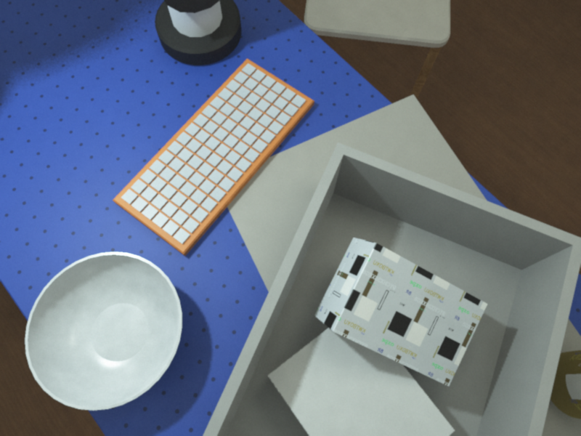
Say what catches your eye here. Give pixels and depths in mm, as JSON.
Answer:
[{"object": "bowl", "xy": [103, 330], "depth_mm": 586}, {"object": "keyboard", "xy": [213, 155], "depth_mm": 659}, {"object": "box", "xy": [400, 310], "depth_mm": 495}]

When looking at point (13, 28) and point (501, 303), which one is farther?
point (13, 28)

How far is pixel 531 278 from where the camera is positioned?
1.905ft

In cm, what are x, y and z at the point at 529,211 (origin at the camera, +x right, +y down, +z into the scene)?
(87.1, -2.5, 167.7)

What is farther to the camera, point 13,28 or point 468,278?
point 13,28

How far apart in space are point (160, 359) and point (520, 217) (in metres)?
0.45

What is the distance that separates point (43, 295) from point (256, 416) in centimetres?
29.3

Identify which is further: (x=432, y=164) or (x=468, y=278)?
(x=432, y=164)

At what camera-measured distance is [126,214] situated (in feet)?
2.12

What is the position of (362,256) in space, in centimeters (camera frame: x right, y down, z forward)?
(7.8, 4.2, 49.6)

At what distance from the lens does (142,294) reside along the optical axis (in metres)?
0.60

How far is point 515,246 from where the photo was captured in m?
0.57

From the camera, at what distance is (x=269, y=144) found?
67.0cm

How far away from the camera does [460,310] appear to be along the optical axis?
20.24 inches

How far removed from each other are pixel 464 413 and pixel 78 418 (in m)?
1.27

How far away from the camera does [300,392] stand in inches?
20.31

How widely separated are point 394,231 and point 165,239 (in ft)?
1.03

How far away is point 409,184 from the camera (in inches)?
21.49
